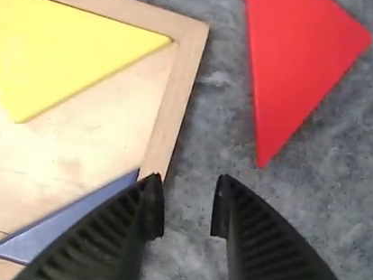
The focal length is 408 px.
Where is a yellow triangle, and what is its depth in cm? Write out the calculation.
Location: (35, 52)
Endpoints: (13, 120), (51, 0)
Span in pixels = sqrt((51 - 13)^2 + (120 - 0)^2) = 126 px
Actual span: about 4.9 cm
Depth = focal length * actual span / span in pixels = 408 * 4.9 / 126 = 15.9 cm
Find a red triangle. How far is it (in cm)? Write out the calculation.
Location: (295, 43)
Endpoints: (247, 46), (372, 37)
Span in pixels = sqrt((372 - 247)^2 + (46 - 37)^2) = 125 px
Actual span: about 4.9 cm
Depth = focal length * actual span / span in pixels = 408 * 4.9 / 125 = 16.0 cm
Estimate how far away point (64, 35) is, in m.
0.161
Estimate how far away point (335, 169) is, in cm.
17.1
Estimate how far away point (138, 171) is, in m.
0.164
